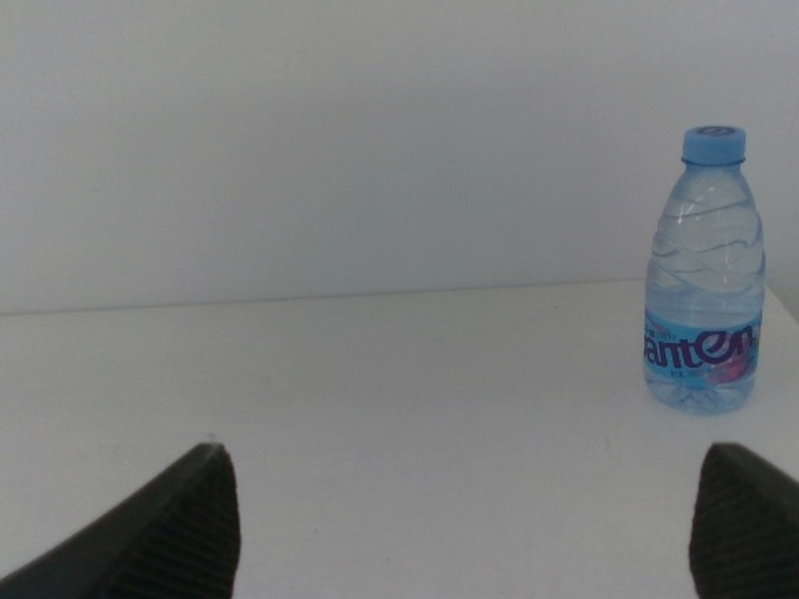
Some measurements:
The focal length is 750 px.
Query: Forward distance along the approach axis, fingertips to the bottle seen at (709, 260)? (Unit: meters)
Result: 0.30 m
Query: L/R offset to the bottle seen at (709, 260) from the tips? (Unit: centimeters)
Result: 15 cm to the right
